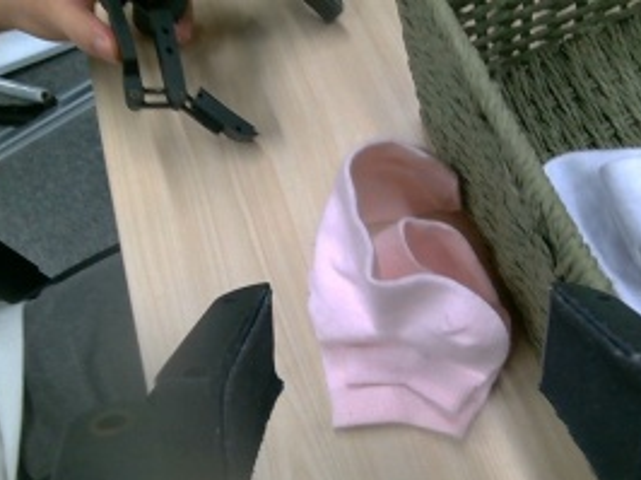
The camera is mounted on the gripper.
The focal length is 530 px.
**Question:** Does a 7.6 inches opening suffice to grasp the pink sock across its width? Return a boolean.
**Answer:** true

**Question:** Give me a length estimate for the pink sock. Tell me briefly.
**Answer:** 4.8 inches, roughly.

